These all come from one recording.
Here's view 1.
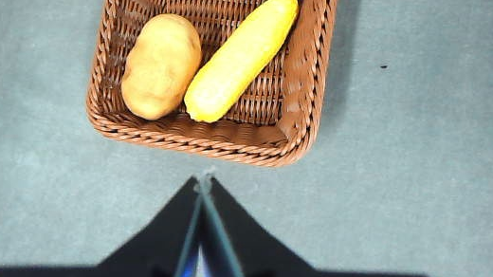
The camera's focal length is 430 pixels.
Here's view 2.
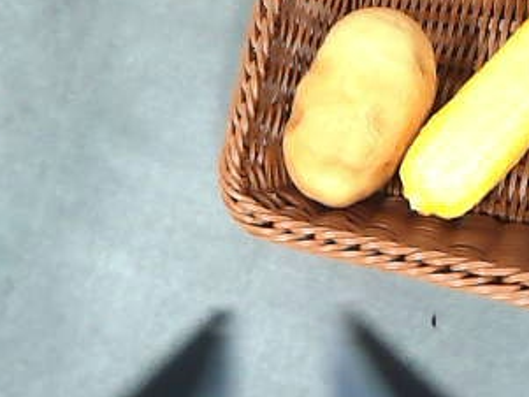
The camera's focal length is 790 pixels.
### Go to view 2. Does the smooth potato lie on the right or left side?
right

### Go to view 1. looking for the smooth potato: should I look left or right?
left

